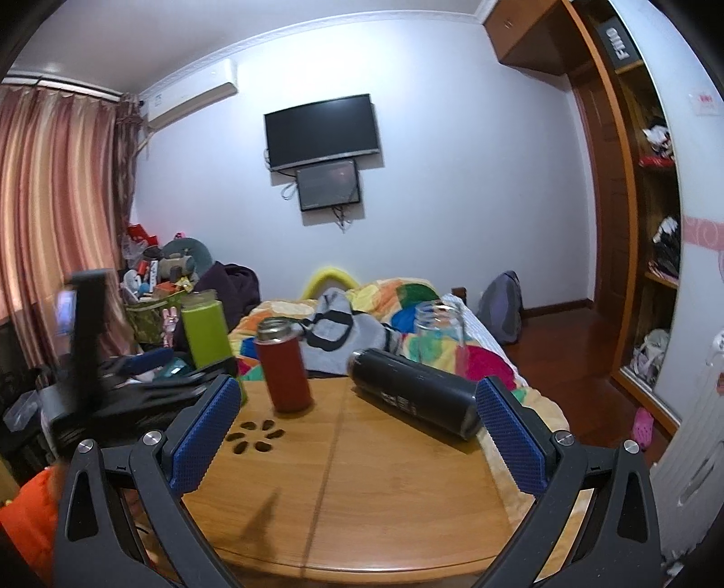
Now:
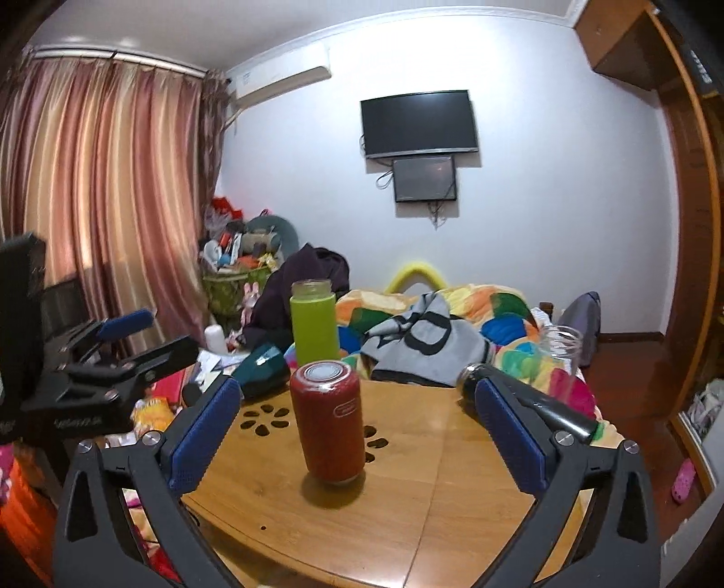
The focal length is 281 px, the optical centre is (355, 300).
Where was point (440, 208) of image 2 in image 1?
[345, 212]
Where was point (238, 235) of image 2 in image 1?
[154, 262]
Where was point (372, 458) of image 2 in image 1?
[270, 448]
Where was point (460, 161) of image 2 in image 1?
[363, 164]
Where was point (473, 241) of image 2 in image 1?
[382, 240]
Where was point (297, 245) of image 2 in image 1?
[210, 265]
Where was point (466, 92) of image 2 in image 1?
[367, 95]
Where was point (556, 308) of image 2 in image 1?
[471, 292]
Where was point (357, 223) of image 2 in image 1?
[266, 236]
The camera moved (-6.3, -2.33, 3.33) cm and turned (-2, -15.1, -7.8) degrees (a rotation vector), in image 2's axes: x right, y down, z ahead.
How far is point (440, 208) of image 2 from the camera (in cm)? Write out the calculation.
Match in image 1: (345, 212)
Lens distortion: too large to triangulate
Depth ≈ 167.3 cm
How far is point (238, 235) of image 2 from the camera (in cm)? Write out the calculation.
Match in image 1: (154, 262)
Lens distortion: too large to triangulate
Depth ≈ 194.8 cm
